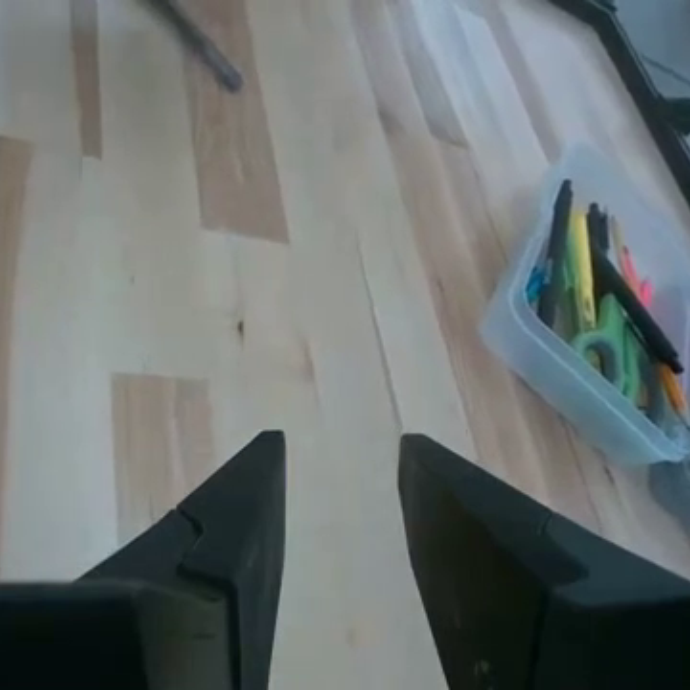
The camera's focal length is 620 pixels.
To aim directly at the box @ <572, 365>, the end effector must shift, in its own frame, down.
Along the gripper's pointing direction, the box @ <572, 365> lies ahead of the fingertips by 19.8 centimetres.
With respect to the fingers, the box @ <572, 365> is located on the right.
